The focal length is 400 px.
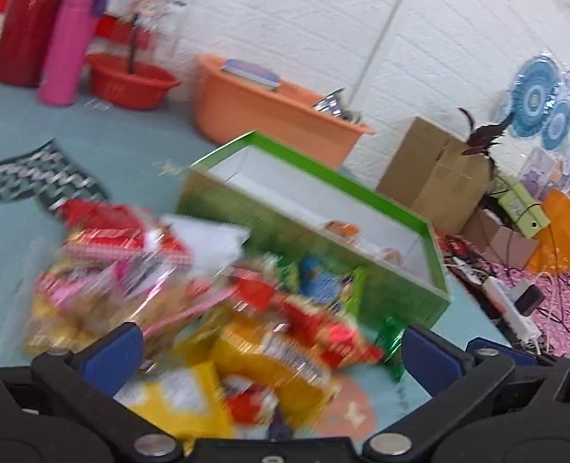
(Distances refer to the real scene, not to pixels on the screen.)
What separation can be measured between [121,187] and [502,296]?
81.3 cm

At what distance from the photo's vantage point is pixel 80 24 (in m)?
0.462

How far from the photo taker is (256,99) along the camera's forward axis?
59.0 cm

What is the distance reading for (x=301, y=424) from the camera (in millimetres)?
237

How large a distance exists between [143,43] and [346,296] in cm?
59.8

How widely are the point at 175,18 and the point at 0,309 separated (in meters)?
0.646

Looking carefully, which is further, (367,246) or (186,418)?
(367,246)

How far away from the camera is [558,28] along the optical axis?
3.264ft

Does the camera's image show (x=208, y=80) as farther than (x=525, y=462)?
Yes

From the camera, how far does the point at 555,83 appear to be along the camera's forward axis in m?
1.129

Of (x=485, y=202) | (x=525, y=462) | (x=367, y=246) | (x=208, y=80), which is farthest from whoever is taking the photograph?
(x=485, y=202)

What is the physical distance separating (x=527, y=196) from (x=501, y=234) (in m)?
0.147

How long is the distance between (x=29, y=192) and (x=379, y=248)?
44.7cm

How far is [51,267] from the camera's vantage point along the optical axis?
9.05 inches

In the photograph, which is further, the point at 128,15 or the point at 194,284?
the point at 128,15

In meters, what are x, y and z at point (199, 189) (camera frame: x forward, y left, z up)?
(0.361, 0.079, 0.039)

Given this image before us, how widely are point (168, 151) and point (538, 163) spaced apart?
1412mm

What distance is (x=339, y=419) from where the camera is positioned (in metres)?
0.268

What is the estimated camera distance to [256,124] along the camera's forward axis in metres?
0.618

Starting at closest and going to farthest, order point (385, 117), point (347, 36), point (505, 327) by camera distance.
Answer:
point (505, 327)
point (347, 36)
point (385, 117)

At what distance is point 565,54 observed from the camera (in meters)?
1.070

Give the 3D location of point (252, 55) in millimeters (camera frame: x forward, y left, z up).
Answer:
(792, 68, 375)

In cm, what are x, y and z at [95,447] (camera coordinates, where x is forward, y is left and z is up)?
(5.4, 3.2, -3.6)
